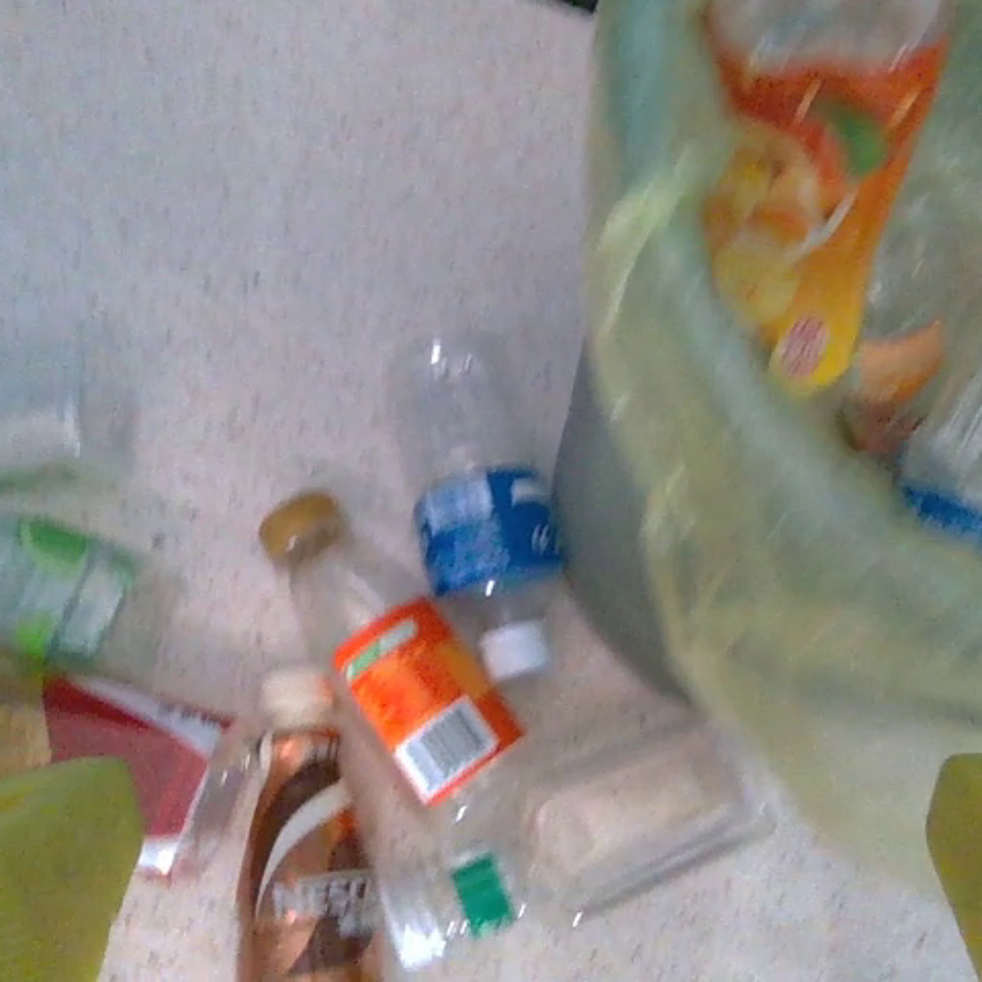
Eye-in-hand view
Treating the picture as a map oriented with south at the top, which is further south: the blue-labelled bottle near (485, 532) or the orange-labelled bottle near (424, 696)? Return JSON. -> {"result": "the blue-labelled bottle"}
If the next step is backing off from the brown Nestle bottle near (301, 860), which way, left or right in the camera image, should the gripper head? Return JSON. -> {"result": "right"}
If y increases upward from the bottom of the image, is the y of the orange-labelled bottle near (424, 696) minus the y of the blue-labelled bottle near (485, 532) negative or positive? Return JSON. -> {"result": "negative"}
